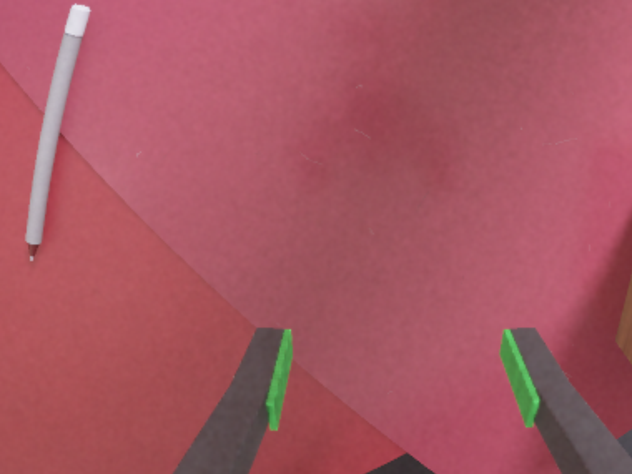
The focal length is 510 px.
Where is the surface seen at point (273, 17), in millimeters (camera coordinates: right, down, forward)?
(-18, -85, 186)

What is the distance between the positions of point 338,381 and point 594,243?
0.145 metres

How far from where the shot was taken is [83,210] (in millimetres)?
228

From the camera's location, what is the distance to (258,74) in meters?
0.196

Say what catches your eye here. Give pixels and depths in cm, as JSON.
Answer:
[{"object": "pen", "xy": [54, 123], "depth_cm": 20.2}]

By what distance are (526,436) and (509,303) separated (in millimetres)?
98

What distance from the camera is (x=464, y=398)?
255mm

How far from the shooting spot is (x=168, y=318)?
0.249 metres

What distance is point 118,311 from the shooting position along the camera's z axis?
0.250 metres

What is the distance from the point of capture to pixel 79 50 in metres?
0.194

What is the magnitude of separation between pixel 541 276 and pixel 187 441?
0.221m

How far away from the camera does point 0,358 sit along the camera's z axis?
27.5 centimetres

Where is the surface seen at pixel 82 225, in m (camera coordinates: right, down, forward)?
(-0.114, -0.005, 0.231)

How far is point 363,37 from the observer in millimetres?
187
